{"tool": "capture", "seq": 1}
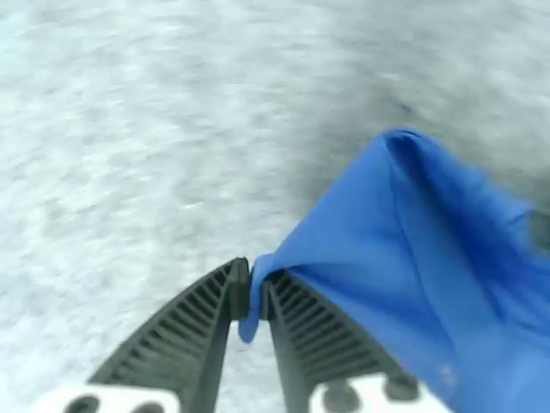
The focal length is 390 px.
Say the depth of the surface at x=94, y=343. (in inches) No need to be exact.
Around 8 in.
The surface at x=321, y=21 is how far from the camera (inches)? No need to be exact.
It's 7 in away.
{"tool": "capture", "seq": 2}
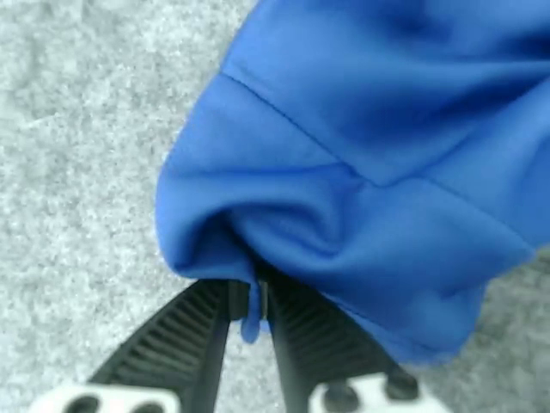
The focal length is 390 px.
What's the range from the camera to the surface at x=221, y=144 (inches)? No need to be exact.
Maybe 4 in.
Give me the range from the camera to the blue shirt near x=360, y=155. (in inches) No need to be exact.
Around 4 in.
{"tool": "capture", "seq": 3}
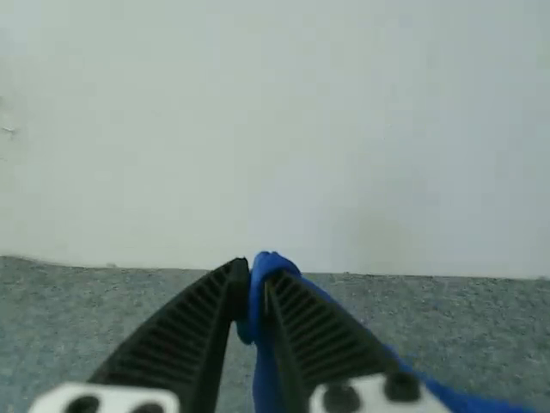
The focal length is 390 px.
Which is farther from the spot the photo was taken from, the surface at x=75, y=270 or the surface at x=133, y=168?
The surface at x=75, y=270 is more distant.
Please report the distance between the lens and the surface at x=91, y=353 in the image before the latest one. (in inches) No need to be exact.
5 in.
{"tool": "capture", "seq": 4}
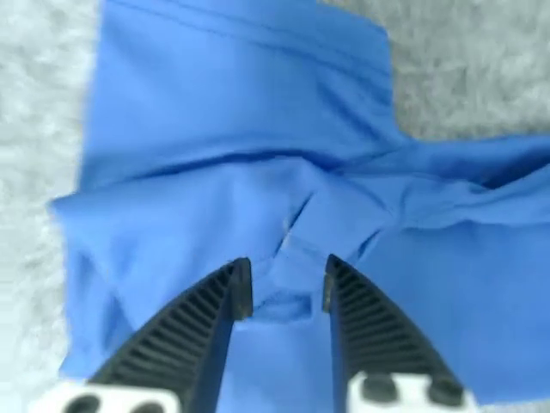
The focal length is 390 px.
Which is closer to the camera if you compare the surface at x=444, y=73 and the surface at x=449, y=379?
It's the surface at x=449, y=379.
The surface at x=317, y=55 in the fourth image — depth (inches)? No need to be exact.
Close to 6 in.
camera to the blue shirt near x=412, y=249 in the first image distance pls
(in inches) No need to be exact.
The depth is 7 in.
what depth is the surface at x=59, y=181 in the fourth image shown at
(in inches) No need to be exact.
Approximately 7 in.
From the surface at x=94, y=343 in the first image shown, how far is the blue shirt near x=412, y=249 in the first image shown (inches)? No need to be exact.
About 7 in, straight-line.
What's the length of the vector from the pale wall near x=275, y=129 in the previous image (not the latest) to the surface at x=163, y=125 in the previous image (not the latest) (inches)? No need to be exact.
That's roughly 4 in.
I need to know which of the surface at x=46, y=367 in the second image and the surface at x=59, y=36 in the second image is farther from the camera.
The surface at x=46, y=367 in the second image is the farther one.
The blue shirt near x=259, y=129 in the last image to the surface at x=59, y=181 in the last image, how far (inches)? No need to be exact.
Around 3 in, point to point.
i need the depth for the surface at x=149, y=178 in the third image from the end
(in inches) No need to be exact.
5 in.
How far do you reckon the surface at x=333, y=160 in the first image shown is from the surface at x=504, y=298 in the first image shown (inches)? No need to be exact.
approx 4 in
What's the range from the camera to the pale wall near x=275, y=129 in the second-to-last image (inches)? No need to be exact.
About 14 in.
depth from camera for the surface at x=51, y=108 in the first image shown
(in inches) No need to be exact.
Roughly 8 in from the viewpoint.
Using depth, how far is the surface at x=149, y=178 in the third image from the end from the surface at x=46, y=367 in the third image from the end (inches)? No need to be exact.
My estimate is 3 in.
